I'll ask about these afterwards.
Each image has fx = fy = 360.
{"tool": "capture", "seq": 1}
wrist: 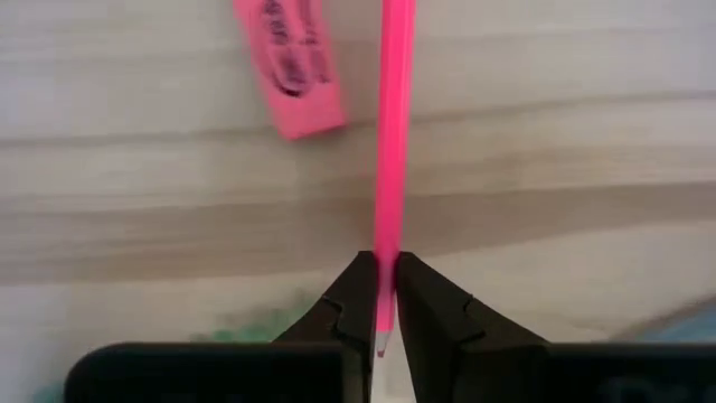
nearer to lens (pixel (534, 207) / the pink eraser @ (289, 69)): the pink eraser @ (289, 69)
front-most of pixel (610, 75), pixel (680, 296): pixel (610, 75)
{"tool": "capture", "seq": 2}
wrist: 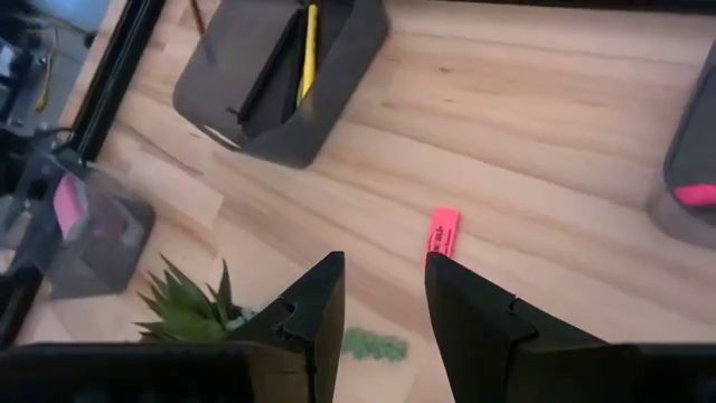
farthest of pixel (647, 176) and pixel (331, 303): pixel (647, 176)
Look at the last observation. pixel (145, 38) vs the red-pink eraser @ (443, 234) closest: the red-pink eraser @ (443, 234)
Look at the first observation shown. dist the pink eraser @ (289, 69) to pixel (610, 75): 4 inches
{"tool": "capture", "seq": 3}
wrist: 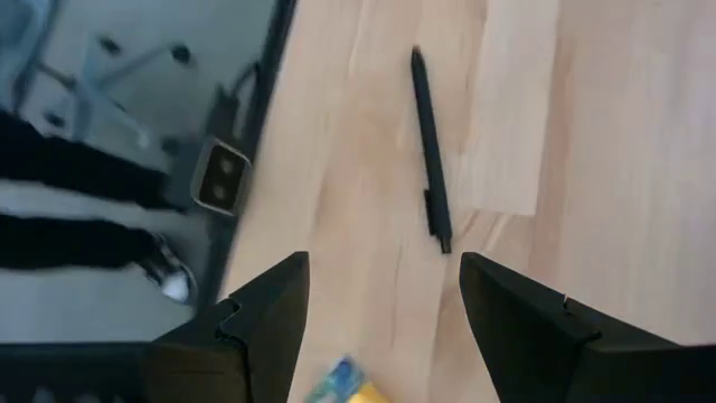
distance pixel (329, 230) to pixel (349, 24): 6 inches
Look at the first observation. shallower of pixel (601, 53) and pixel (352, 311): pixel (352, 311)
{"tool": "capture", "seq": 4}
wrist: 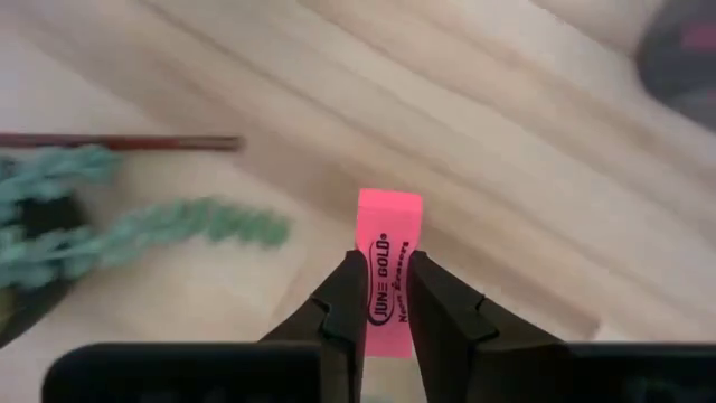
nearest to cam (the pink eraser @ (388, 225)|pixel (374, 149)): the pink eraser @ (388, 225)
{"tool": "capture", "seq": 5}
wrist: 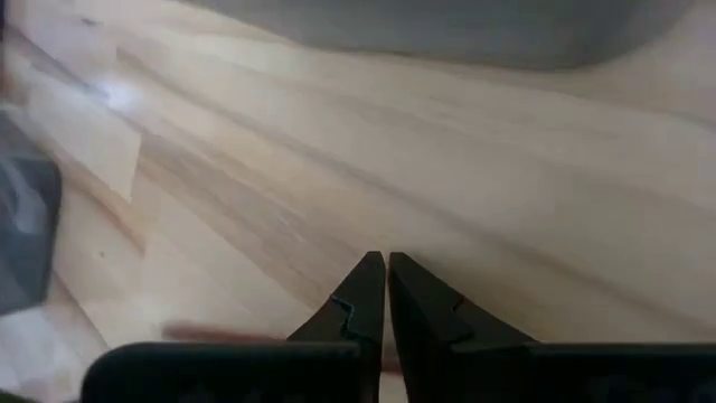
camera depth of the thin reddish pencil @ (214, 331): 7 inches
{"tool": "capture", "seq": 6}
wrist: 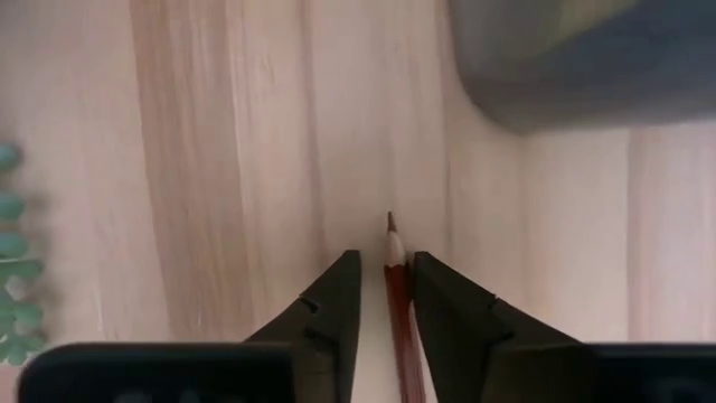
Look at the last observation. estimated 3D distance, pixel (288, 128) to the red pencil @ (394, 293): 2 inches
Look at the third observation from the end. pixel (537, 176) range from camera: 7 inches
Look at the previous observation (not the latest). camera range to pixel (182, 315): 7 inches
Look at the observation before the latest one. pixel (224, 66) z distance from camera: 7 inches
